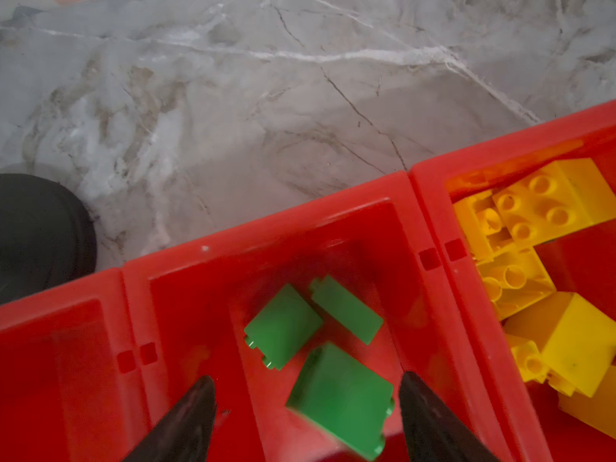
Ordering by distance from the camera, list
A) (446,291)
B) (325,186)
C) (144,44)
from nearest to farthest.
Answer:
1. (446,291)
2. (325,186)
3. (144,44)

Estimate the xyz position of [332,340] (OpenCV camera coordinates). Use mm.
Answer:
(16, 67, 165)

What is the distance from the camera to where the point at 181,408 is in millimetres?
75

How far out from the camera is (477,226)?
13.8 cm

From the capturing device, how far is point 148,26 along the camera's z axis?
21.3cm

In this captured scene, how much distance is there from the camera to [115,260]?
182mm

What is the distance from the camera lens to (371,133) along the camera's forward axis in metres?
0.191

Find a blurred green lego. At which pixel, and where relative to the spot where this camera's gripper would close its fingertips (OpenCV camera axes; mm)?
[341,400], offset (17, 20, 28)

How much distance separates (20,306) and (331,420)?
0.137 metres

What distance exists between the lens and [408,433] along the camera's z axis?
0.083 metres

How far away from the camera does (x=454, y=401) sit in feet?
0.323

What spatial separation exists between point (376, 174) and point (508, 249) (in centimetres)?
8.8

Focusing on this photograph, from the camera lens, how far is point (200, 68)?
0.205m

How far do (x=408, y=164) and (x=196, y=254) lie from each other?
5.98 inches

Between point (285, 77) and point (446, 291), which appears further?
point (285, 77)

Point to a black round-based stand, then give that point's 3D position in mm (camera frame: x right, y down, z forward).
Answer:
(14, 239), at (-193, 5, 168)

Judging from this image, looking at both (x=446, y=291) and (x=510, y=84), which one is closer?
(x=446, y=291)

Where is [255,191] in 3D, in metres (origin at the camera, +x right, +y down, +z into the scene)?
(-0.038, -0.026, 0.187)

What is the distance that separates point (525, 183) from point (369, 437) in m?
0.140
